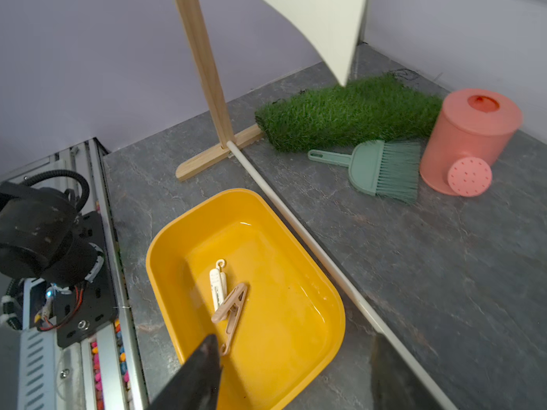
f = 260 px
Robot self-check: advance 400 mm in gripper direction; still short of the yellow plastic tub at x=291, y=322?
nope
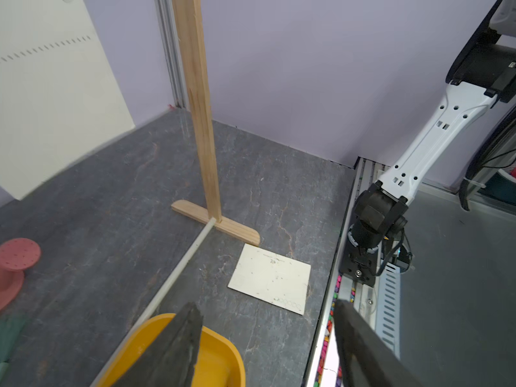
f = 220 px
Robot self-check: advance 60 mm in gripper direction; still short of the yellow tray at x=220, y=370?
yep
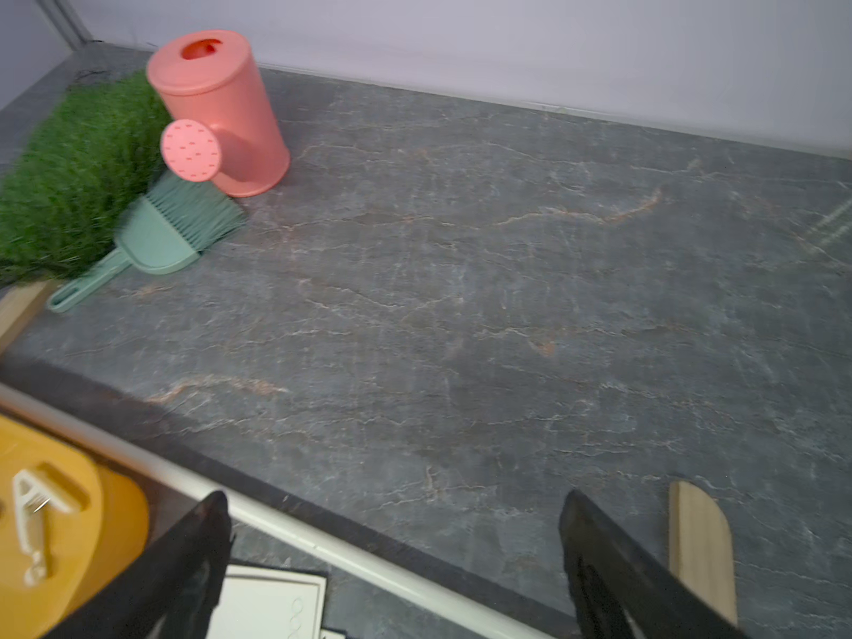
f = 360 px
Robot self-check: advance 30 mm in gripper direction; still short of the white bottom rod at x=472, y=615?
yep
